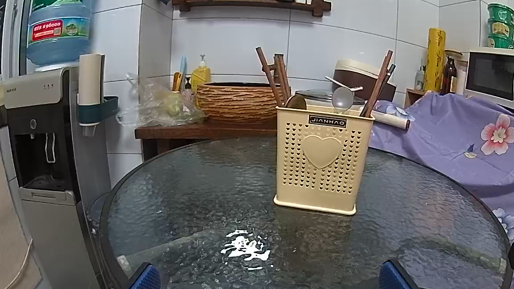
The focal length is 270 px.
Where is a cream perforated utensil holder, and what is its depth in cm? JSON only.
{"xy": [321, 146], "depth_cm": 38.8}
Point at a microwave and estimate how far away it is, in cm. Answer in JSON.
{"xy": [492, 68], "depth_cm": 78.3}
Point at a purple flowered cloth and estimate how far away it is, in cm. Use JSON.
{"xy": [455, 134], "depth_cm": 88.7}
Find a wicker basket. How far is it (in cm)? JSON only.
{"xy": [225, 102], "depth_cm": 94.3}
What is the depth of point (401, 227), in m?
0.395
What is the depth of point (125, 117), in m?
0.920
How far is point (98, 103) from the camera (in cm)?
73.6
